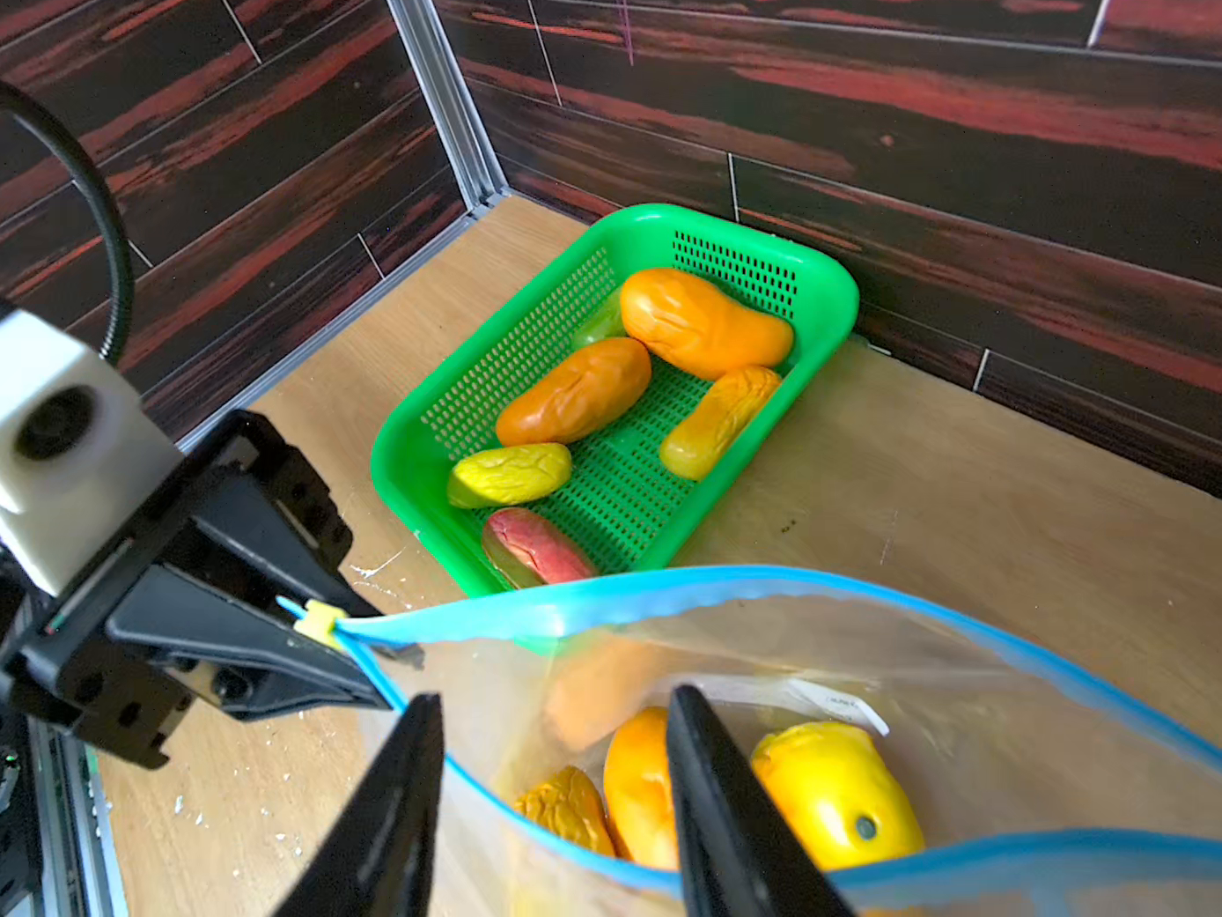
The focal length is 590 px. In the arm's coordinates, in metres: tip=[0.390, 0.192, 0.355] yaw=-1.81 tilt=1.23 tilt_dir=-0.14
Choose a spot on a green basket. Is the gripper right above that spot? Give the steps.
Green basket: at (630, 511)
Where the gripper would land: (693, 906)
Offset right in the picture ~ -0.011 m
Offset up in the picture ~ 0.237 m
Picture right, in the arm's axes = (cos(yaw), sin(yaw)) = (cos(-1.81), sin(-1.81)) = (-0.237, -0.972)
Picture up, in the arm's axes = (-sin(yaw), cos(yaw)) = (0.972, -0.237)
Move = offset right * picture right + offset up * picture up = -0.011 * (-0.237, -0.972) + 0.237 * (0.972, -0.237) = (0.233, -0.045) m
Target = tip + move = (0.390, 0.192) + (0.233, -0.045) = (0.623, 0.147) m
Distance to move = sqrt(0.233**2 + (-0.045)**2) = 0.237 m
Lined up (within 0.02 m)? 0.237 >= 0.02, so no
